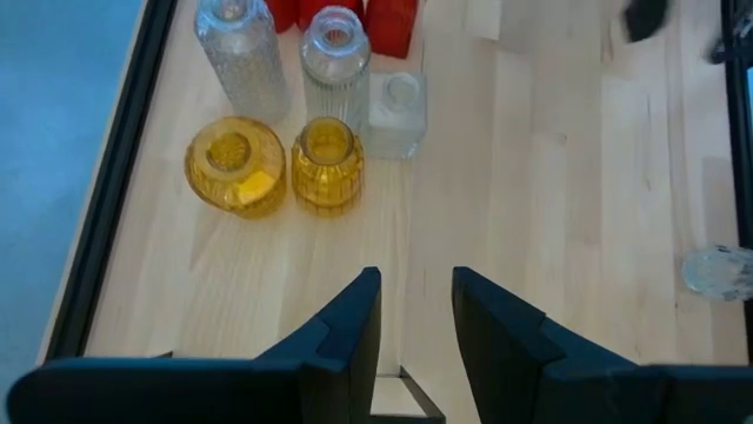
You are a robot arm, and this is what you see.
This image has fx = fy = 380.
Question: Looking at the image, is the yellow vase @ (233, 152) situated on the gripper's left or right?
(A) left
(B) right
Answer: (A) left

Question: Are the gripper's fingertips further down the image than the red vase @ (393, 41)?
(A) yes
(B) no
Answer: (A) yes

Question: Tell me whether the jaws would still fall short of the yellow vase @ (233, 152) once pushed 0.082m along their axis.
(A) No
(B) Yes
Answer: (B) Yes

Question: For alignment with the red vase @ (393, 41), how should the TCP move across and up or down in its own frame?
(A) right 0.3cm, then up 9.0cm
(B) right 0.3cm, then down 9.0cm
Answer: (A) right 0.3cm, then up 9.0cm

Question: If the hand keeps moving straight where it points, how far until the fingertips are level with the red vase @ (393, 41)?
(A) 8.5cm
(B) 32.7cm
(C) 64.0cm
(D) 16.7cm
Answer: (B) 32.7cm

